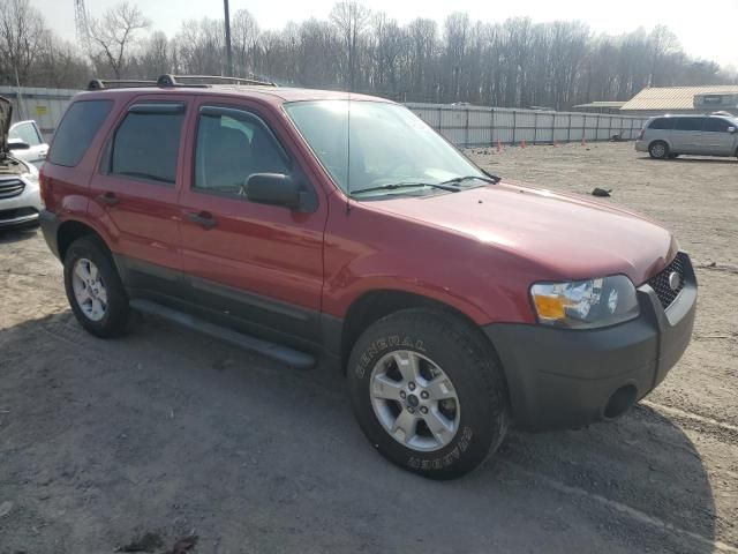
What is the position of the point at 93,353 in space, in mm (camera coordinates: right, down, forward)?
(-2144, 598, 4469)

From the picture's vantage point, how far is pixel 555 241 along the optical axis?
273cm

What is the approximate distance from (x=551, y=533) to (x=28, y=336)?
4372 millimetres

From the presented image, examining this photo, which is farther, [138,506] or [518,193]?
[518,193]

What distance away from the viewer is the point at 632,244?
2945 millimetres

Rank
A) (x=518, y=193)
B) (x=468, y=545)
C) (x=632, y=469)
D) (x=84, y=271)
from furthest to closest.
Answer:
(x=84, y=271)
(x=518, y=193)
(x=632, y=469)
(x=468, y=545)

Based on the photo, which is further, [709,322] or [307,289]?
[709,322]

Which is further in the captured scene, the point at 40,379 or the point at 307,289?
the point at 40,379

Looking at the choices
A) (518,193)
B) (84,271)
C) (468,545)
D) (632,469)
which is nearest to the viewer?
(468,545)

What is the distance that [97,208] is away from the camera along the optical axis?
14.5ft

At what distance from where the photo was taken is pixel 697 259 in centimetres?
731

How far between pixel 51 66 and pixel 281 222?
5788cm

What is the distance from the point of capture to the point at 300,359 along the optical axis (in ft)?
10.9

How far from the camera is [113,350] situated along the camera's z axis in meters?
4.54

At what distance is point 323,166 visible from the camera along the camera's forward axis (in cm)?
320

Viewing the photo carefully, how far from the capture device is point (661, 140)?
25062 millimetres

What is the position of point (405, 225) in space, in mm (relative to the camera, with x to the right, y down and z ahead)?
(179, -253, 2828)

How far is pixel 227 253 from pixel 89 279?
1.84m

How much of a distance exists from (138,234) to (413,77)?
147 feet

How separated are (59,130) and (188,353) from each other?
2.24 m

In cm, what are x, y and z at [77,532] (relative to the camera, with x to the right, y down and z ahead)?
(-130, 114, 256)

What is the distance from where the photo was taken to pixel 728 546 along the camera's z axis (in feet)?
8.11

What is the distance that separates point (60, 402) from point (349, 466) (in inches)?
80.0
